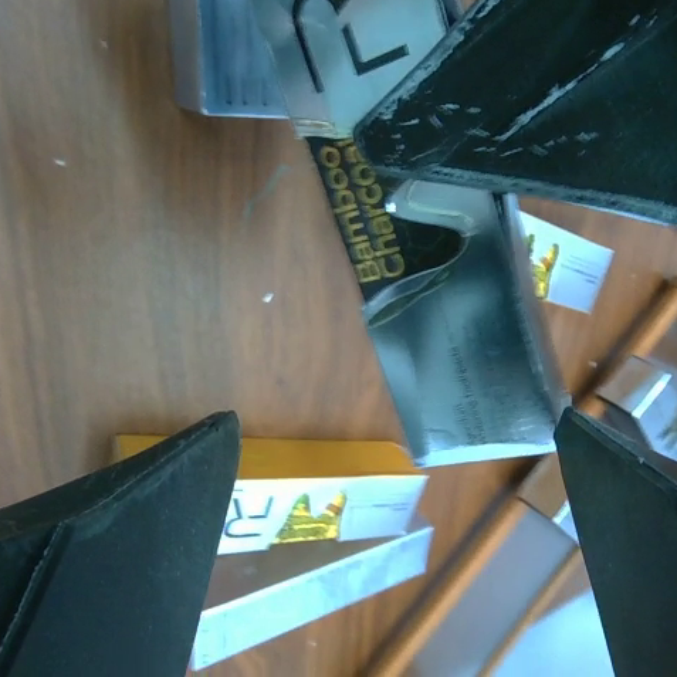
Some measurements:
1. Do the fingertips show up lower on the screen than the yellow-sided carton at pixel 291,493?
No.
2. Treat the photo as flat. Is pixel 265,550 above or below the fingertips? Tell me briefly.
Pixel 265,550 appears below the fingertips in the photo.
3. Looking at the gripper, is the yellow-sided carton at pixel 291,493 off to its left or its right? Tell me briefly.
Left.
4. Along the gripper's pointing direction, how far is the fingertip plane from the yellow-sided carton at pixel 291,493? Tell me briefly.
About 5.1 cm along the axis.
